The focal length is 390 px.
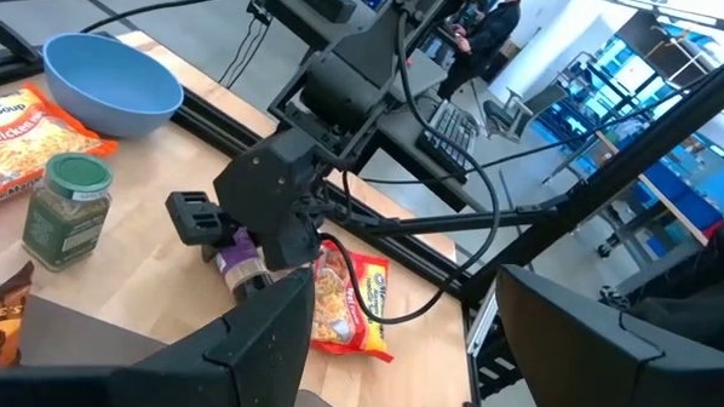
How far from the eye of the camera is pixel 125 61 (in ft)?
1.72

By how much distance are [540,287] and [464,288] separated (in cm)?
64.7

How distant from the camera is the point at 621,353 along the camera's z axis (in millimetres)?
60

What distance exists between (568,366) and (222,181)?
10.81 inches

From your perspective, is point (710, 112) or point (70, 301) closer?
point (70, 301)

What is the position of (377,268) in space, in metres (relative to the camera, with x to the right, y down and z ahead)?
(0.021, 0.090, 0.545)

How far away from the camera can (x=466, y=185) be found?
92.0 centimetres

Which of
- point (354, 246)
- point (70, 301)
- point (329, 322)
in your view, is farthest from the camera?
point (354, 246)

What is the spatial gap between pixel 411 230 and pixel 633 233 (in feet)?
14.62

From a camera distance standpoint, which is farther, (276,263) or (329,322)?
(329,322)

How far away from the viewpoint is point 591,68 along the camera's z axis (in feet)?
14.50

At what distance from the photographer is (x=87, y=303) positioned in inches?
13.79

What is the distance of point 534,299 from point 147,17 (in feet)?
9.36

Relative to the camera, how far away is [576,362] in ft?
0.23

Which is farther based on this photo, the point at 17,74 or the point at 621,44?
the point at 621,44

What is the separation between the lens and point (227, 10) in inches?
123.24

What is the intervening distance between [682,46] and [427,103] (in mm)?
4457

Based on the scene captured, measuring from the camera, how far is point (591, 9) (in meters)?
4.28

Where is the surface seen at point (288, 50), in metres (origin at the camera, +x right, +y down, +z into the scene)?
(-0.614, -1.284, 3.309)

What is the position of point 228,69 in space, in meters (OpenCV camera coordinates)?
(-0.849, -0.849, 2.503)

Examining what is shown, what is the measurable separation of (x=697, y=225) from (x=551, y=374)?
4241 mm

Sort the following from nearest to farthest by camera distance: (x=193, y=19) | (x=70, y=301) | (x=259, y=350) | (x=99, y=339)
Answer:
(x=259, y=350), (x=99, y=339), (x=70, y=301), (x=193, y=19)

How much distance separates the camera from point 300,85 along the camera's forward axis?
0.33 m
